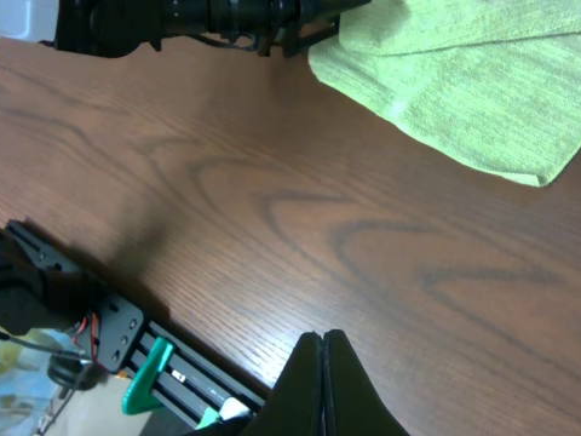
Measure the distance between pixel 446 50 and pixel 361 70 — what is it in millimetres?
92

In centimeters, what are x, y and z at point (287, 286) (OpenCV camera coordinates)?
(-0.2, 7.0, 40.4)

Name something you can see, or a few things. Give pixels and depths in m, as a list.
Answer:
- cloth (489,85): 0.374 m
- black rail (115,333): 0.433 m

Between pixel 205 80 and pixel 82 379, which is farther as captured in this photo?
pixel 205 80

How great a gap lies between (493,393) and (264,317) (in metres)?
0.22

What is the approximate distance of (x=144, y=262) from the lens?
1.595ft

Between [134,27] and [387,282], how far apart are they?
299 mm

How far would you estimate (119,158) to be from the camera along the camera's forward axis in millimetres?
555

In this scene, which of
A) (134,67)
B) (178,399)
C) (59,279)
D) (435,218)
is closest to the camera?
(435,218)

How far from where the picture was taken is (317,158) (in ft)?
1.41

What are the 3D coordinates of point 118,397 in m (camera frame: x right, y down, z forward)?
(-0.190, 0.199, 0.446)

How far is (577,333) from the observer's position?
0.961 ft

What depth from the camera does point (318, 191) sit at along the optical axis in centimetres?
41.9

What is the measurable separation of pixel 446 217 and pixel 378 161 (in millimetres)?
90

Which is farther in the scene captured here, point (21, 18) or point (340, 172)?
point (340, 172)

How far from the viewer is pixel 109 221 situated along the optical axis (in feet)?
1.73

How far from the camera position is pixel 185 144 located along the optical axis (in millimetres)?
514

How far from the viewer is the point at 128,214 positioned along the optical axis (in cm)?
51.7
